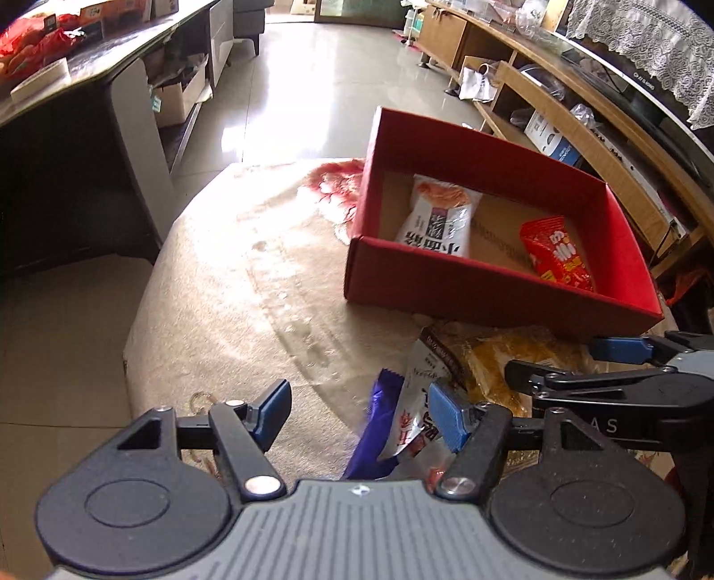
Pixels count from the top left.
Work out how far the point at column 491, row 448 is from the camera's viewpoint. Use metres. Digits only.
0.07
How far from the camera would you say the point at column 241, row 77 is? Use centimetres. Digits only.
101
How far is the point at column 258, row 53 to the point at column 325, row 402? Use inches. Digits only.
66
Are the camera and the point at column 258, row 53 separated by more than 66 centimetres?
yes
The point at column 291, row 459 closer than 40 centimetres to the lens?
yes
